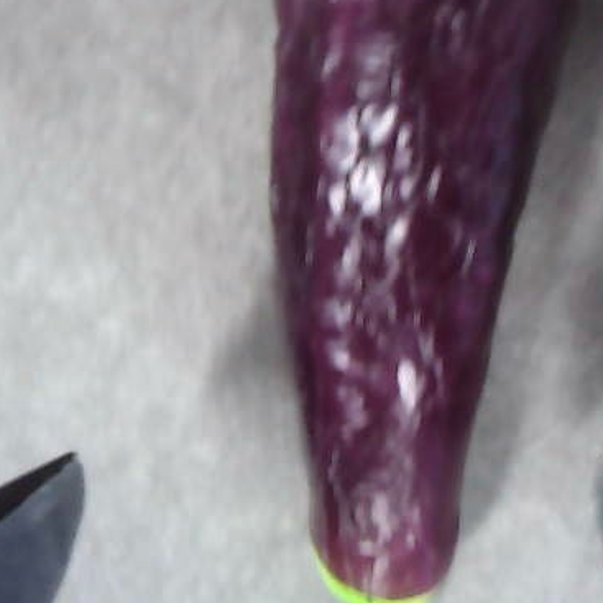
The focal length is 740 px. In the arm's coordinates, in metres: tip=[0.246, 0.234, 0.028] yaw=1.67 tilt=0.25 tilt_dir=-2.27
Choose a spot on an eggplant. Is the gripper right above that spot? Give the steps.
Eggplant: at (419, 45)
Going straight down, the gripper lands at: (346, 472)
Gap right in the image ≈ 0.013 m
Gap up in the image ≈ 0.068 m
Image right, in the arm's axes = (cos(yaw), sin(yaw)) = (cos(1.67), sin(1.67)) = (-0.099, 0.995)
Image up, in the arm's axes = (-sin(yaw), cos(yaw)) = (-0.995, -0.099)
Move = gap right × image right + gap up × image up = 0.013 × (-0.099, 0.995) + 0.068 × (-0.995, -0.099) = (-0.069, 0.006) m
Target = tip + move = (0.246, 0.234) + (-0.069, 0.006) = (0.177, 0.240) m
Length of the move = √((-0.069)² + 0.006²) = 0.069 m
Lined up (within 0.02 m)? 0.069 ≥ 0.02, so no
